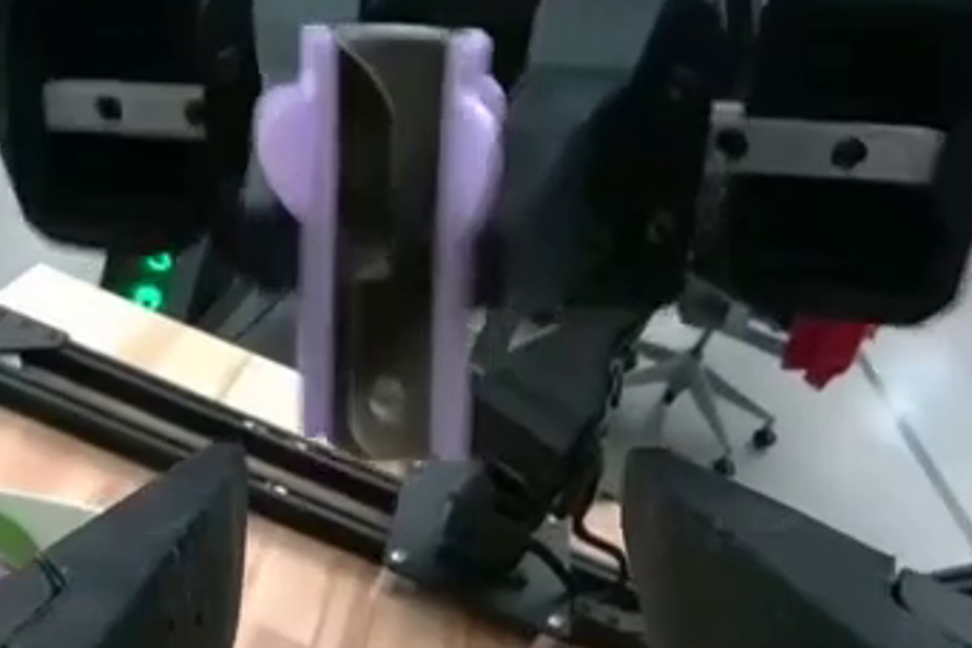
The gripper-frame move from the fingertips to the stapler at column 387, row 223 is 6 millimeters left, 32 millimeters up and 9 millimeters forward.
